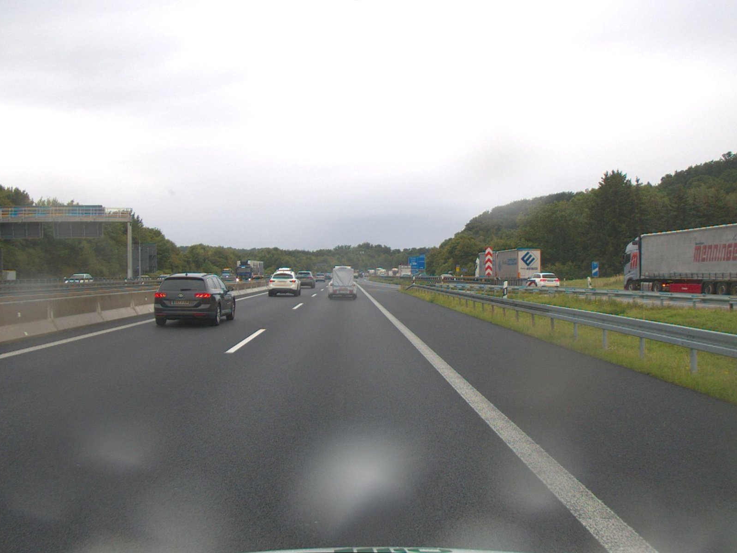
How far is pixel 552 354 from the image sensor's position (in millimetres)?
14742

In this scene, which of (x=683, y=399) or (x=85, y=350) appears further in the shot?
(x=85, y=350)

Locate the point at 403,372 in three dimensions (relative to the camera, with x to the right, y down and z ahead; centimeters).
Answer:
(55, 144, 1173)

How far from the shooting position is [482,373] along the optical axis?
38.4 ft

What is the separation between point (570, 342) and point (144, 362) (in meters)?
9.39

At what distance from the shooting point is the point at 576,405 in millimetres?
8933

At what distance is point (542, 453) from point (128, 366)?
7.67m

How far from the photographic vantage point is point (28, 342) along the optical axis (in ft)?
52.3

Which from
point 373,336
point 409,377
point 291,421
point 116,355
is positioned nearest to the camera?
point 291,421

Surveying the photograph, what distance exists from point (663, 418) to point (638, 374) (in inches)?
143

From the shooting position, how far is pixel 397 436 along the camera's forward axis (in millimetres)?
7139

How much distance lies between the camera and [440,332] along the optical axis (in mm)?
19941

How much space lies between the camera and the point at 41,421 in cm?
762

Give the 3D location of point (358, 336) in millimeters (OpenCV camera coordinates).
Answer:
(-244, 1407, 18283)

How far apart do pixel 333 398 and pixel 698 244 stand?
41224 mm

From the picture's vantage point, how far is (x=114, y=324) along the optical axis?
21.5 metres

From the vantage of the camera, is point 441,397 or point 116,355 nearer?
point 441,397

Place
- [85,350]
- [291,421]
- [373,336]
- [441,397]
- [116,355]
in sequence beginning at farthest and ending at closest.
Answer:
[373,336], [85,350], [116,355], [441,397], [291,421]

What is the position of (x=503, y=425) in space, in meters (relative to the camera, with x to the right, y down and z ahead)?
(1.39, 1.46, 7.73)

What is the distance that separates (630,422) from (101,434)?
5.41 metres

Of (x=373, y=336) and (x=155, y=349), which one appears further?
(x=373, y=336)

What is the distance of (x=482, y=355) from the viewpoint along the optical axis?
47.1ft

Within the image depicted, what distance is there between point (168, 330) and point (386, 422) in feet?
42.9
